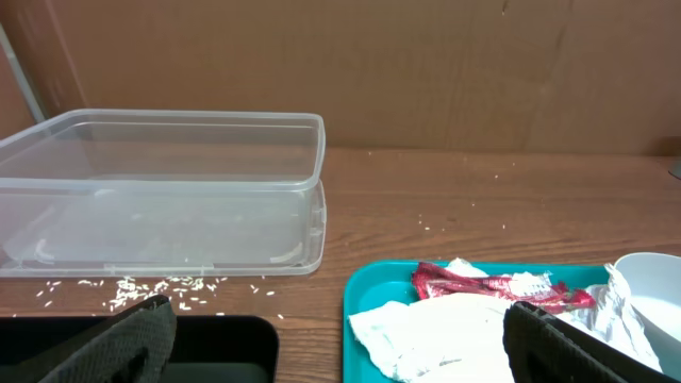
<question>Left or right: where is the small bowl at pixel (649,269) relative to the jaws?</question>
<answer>Right.</answer>
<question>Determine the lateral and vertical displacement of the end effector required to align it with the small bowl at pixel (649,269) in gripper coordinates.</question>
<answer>27.7 cm to the right, 12.6 cm down.</answer>
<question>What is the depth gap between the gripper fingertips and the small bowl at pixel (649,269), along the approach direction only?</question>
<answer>About 17.6 cm.</answer>
